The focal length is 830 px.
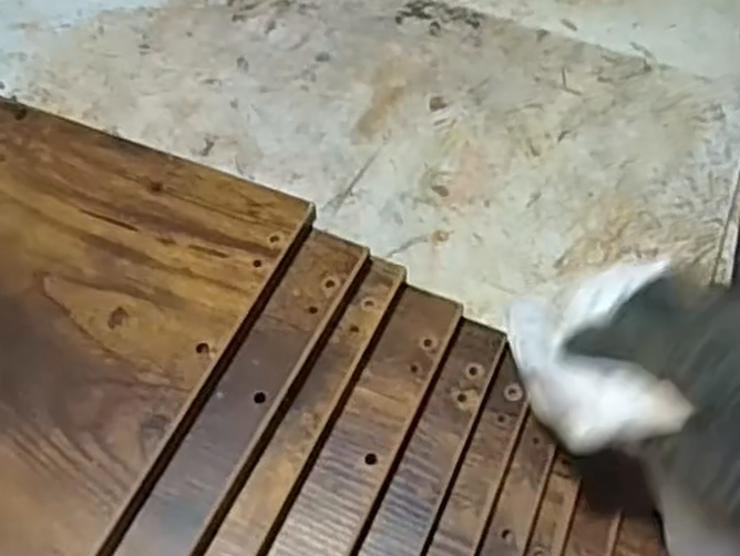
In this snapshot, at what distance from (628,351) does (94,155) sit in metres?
0.272

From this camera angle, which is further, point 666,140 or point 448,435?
point 666,140

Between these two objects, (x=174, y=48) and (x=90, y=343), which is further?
(x=174, y=48)

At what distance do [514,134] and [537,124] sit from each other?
0.021 m

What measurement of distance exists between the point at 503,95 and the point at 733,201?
7.17 inches

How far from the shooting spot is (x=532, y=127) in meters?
0.601

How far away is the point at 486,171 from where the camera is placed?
0.578m

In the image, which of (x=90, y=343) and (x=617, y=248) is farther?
(x=617, y=248)

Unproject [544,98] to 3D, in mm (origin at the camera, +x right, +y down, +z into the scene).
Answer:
(133, -137, 621)

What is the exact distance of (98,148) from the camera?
16.53 inches

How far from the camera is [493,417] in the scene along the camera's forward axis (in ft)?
1.325

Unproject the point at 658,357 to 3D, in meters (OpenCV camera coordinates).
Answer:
(0.116, 0.032, 0.335)

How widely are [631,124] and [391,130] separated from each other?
179 mm

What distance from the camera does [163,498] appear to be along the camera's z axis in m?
0.329

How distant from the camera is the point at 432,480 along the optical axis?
1.223 ft

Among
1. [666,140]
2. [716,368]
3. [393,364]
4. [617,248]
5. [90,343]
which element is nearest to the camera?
[716,368]

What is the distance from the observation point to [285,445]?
0.357m

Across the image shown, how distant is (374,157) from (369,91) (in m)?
0.071

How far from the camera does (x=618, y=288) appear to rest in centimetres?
39.7

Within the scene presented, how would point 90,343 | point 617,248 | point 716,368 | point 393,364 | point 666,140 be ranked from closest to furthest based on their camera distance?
point 716,368 → point 90,343 → point 393,364 → point 617,248 → point 666,140

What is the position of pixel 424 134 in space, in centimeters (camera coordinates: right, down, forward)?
(4.0, -10.4, 59.8)

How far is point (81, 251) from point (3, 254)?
0.112 ft

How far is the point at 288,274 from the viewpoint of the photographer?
1.280 ft
